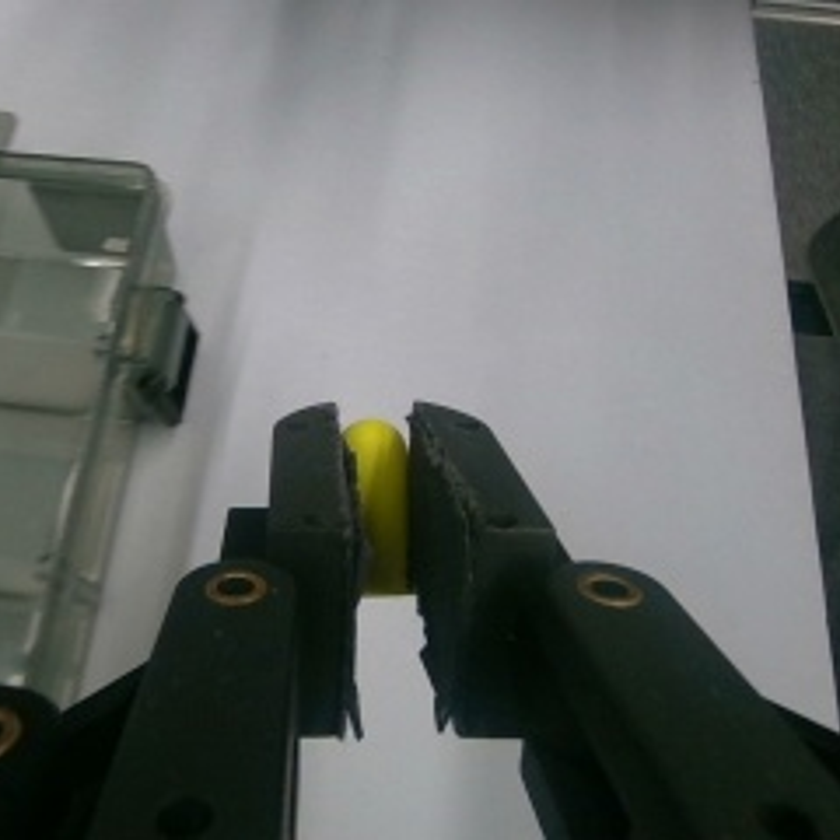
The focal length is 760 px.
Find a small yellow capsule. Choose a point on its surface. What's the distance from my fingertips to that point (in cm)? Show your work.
Where the fingertips would meet: pixel (372, 470), depth ≈ 11.4 cm
Small yellow capsule: pixel (372, 439), depth ≈ 9.8 cm
Forward = object depth − fingertip depth = 9.8 − 11.4 = -1.6 cm
Right of the fingertips ≈ -0.1 cm
Down from the fingertips ≈ -0.5 cm
Straight-line distance = √(forward² + right² + down²) = √((-1.6)² + (-0.1)² + (-0.5)²) = 1.7 cm
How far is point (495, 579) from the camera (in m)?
0.075
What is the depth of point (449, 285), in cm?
21.9
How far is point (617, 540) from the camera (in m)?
0.191
